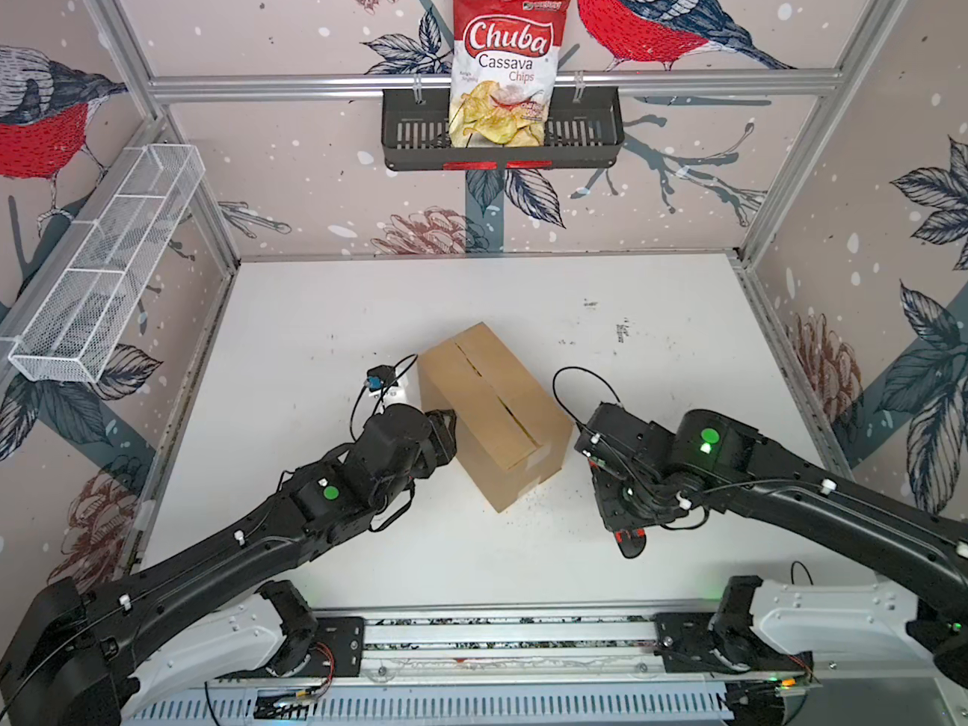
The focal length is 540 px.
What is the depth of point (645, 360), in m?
1.066
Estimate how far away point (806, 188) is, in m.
1.091
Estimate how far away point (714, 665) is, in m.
0.725
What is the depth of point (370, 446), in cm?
57.7
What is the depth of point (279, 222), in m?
1.214
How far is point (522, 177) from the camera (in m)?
1.140
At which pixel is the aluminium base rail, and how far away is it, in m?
(408, 668), 0.732 m
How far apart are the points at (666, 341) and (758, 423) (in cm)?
21.7
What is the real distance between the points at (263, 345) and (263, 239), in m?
0.282
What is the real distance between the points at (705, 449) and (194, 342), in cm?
102.2
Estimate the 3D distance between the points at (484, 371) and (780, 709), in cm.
58.4
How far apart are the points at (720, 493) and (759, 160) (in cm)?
83.9
